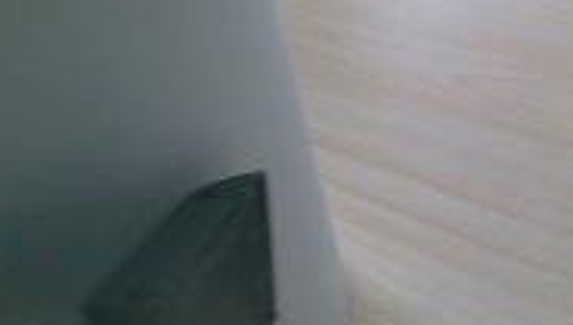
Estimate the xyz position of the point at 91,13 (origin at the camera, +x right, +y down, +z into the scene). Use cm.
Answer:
(-2.7, -2.1, 10.4)

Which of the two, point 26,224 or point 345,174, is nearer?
point 26,224

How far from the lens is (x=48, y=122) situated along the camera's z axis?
0.10 meters

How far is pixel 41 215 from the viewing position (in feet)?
0.35

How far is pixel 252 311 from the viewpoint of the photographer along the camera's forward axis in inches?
3.49

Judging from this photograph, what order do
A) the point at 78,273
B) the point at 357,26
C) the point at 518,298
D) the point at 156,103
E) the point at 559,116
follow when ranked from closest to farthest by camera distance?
1. the point at 78,273
2. the point at 156,103
3. the point at 518,298
4. the point at 559,116
5. the point at 357,26

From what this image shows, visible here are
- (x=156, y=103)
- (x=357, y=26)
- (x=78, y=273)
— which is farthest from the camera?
(x=357, y=26)

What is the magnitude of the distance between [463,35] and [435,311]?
0.13m

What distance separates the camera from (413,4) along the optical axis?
295 mm

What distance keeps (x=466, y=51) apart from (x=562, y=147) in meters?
0.07

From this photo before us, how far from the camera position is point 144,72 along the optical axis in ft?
0.37

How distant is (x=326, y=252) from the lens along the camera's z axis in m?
0.17

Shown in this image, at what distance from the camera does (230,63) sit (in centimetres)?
12.9

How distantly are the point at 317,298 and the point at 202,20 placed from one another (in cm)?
7.9

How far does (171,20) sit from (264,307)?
0.05 meters

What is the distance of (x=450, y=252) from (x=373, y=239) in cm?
2.5

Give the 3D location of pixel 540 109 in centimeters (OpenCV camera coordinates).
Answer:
(9.2, -1.9, 23.4)

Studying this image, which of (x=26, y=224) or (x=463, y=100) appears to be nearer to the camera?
(x=26, y=224)

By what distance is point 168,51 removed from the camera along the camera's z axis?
0.379ft

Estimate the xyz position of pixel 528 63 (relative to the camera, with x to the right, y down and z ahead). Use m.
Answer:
(0.094, -0.039, 0.252)

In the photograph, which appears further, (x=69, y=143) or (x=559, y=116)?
(x=559, y=116)

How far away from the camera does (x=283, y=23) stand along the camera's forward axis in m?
0.31

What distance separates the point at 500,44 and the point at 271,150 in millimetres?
168
